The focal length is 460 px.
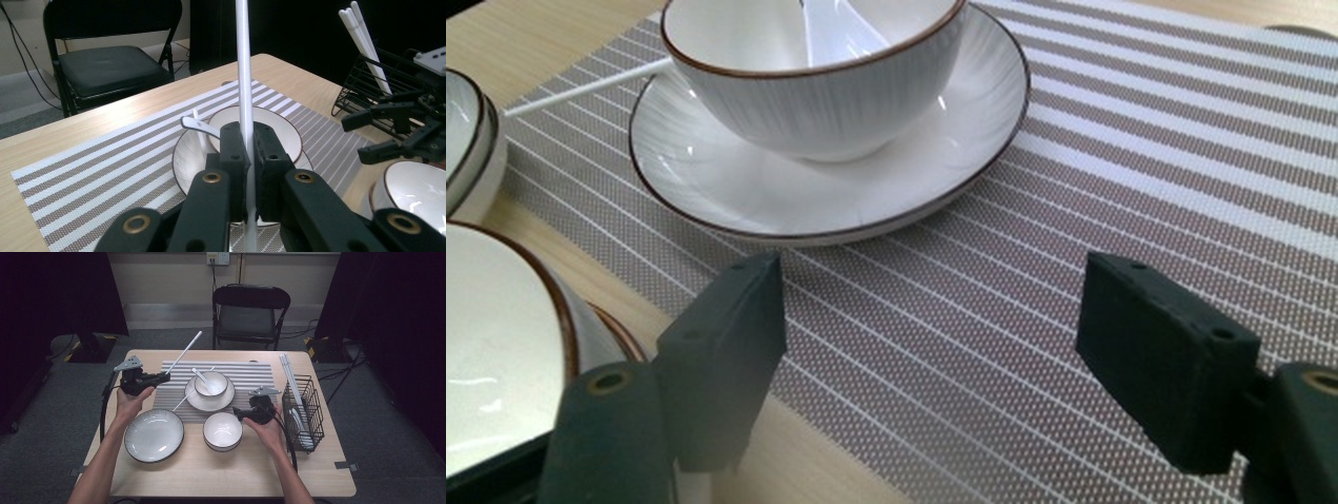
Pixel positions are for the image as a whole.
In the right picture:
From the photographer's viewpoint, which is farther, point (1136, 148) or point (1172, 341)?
point (1136, 148)

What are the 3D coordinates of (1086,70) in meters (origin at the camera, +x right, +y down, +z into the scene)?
(0.106, -0.098, 0.246)

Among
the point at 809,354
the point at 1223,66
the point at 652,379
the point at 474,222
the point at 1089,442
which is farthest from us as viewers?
the point at 1223,66

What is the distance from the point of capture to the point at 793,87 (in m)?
0.142

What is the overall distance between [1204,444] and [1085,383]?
87 millimetres

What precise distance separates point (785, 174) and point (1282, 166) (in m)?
0.218

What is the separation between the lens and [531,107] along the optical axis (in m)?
0.267

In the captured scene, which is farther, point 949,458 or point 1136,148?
point 1136,148

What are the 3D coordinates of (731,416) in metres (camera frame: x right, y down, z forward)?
(-0.024, 0.026, 0.070)

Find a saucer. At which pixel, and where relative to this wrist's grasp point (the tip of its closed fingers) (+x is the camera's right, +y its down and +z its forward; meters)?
(825, 178), offset (-0.038, -0.039, 0.094)

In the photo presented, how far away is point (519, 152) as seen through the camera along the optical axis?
256 mm

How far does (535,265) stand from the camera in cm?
8.6

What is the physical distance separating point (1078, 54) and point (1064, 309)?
0.162m

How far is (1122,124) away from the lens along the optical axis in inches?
8.66

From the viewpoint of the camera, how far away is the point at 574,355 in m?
0.070

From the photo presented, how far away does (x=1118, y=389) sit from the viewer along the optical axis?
8.5 cm

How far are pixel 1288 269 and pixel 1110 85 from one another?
122 millimetres

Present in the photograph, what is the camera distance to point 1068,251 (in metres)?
0.182
